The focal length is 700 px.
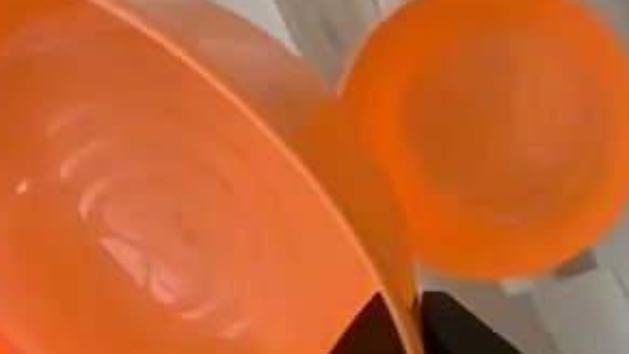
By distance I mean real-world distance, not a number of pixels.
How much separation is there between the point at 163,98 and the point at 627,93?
191 mm

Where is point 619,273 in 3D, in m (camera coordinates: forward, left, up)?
(0.309, -0.139, -0.044)

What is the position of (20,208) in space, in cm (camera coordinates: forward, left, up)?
(14.8, 6.0, -0.7)

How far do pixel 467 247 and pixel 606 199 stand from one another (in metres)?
0.059

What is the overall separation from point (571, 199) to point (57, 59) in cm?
22.9

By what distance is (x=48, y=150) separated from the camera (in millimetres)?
143

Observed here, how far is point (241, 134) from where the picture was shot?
0.417 feet

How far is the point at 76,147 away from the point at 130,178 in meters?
0.012

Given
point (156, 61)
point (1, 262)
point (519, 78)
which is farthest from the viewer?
point (519, 78)

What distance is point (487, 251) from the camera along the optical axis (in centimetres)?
29.1

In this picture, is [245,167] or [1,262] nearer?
[245,167]

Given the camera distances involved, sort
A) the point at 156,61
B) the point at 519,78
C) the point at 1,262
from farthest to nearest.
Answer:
the point at 519,78 → the point at 1,262 → the point at 156,61

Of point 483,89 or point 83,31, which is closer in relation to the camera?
point 83,31

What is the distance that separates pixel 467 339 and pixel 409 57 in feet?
0.758

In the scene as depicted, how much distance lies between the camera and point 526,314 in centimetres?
32.5

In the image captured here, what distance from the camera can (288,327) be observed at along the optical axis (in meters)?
0.139

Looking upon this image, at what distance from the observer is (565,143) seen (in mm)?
301

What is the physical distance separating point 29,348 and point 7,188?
36 mm

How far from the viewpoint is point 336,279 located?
12.8 centimetres

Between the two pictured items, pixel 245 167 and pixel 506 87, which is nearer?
pixel 245 167

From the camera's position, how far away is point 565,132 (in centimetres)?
30.0

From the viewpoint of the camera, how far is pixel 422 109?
31.8 centimetres

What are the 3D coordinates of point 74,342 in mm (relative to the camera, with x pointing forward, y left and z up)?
(153, 52, -36)
